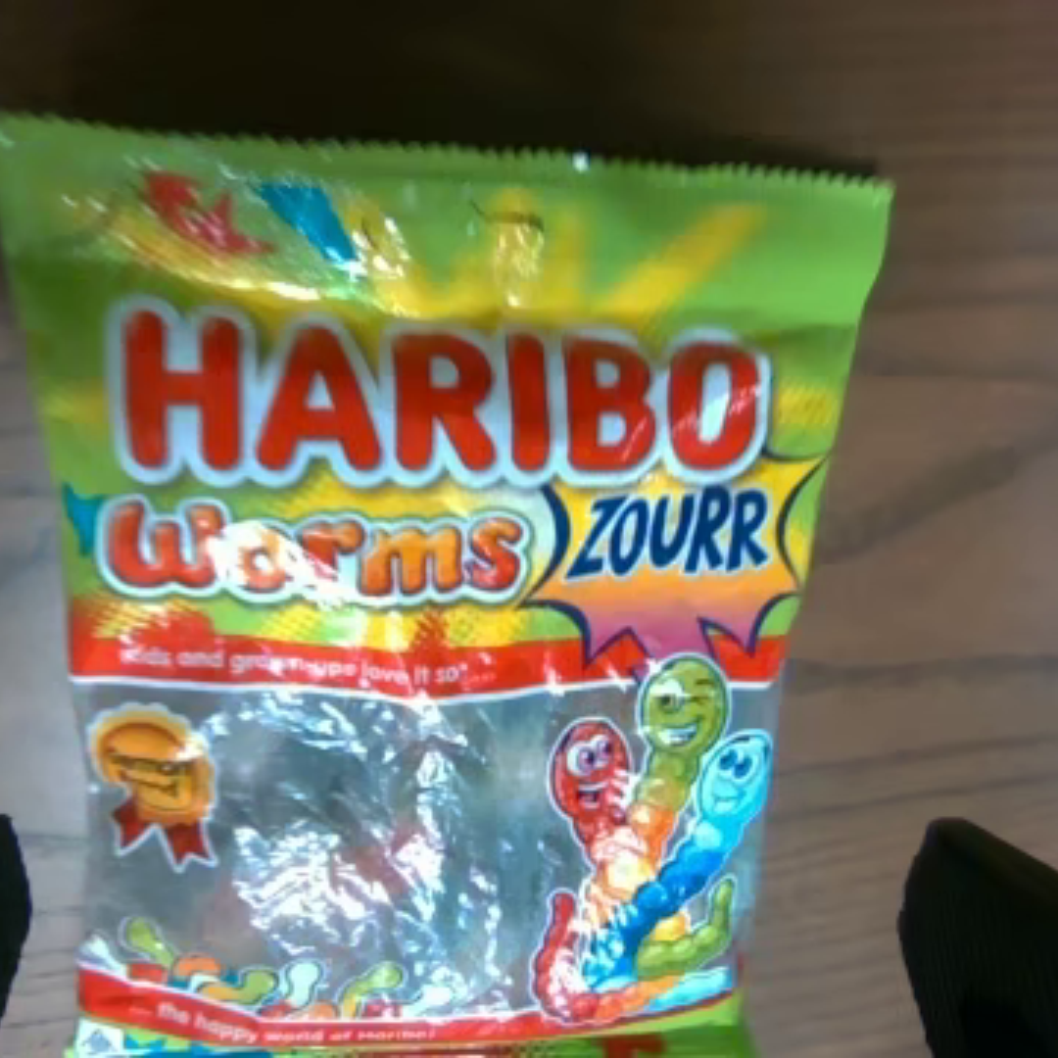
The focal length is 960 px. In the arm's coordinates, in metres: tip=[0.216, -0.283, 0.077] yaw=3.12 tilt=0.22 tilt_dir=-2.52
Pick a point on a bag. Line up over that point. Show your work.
Bag: pixel (433, 559)
Spot straight below the gripper: (384, 625)
Error right in the image ≈ 0.008 m
Error up in the image ≈ 0.011 m
Image right, in the arm's axes = (cos(yaw), sin(yaw)) = (cos(3.12), sin(3.12)) = (-1.000, 0.022)
Image up, in the arm's axes = (-sin(yaw), cos(yaw)) = (-0.022, -1.000)
Move = error right × image right + error up × image up = 0.008 × (-1.000, 0.022) + 0.011 × (-0.022, -1.000) = (-0.008, -0.011) m
Target = tip + move = (0.216, -0.283) + (-0.008, -0.011) = (0.208, -0.294) m
Length of the move = √((-0.008)² + (-0.011)²) = 0.014 m
Already lined up (within 0.02 m)? 0.014 < 0.02, so yes
